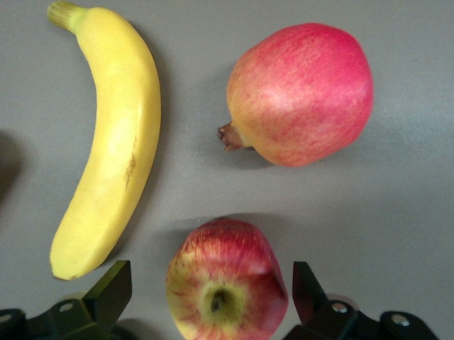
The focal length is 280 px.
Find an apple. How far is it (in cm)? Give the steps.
Pixel: (225, 290)
Opposite edges: (166, 279), (281, 279)
Size in the image = 281 - 166 = 115 px
Physical size: about 6.2 cm
Depth = focal length * physical size / size in the image = 280 * 6.2 / 115 = 15.1 cm
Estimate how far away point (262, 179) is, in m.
0.197
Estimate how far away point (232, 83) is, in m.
0.142
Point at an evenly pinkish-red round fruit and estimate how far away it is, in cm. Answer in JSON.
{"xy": [300, 88], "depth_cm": 12.1}
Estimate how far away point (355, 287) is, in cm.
20.0
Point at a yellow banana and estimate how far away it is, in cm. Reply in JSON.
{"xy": [118, 57], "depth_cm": 16.3}
